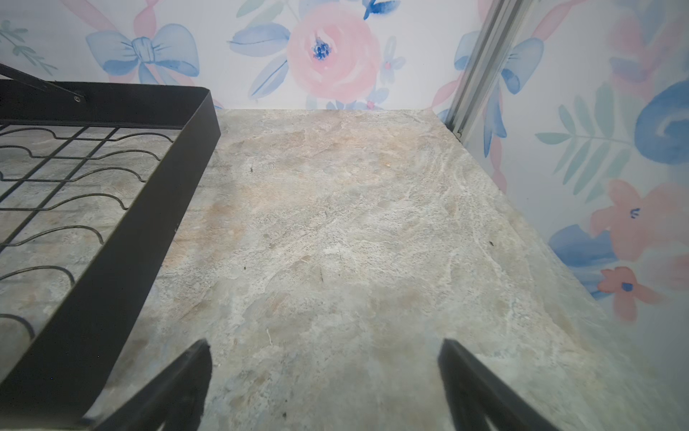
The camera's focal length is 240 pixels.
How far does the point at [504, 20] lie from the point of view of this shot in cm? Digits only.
33.8
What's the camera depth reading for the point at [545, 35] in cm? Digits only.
30.4
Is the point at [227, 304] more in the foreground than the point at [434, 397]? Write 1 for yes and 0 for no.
0
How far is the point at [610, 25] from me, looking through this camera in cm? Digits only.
24.2
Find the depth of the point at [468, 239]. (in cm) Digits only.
24.4
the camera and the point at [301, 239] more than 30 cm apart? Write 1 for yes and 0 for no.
0
